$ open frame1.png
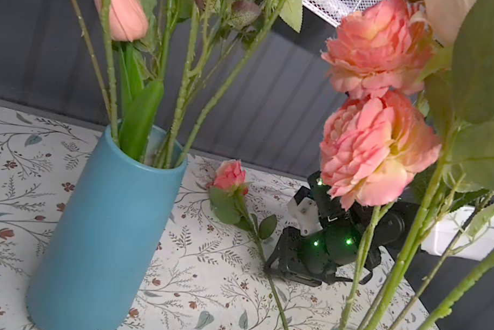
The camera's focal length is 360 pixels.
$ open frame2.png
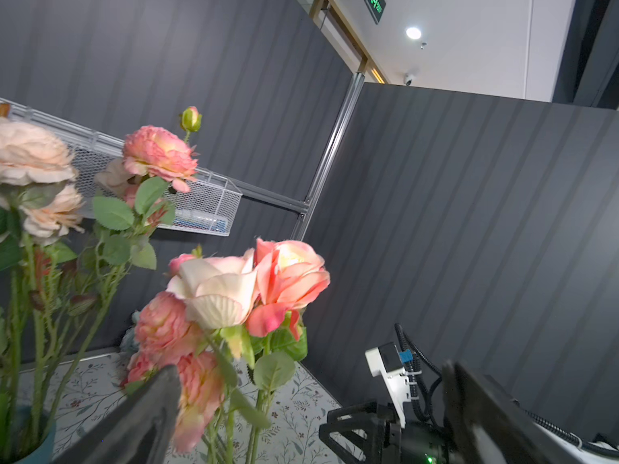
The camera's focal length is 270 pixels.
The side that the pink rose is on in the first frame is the right.
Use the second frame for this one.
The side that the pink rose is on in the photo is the left.
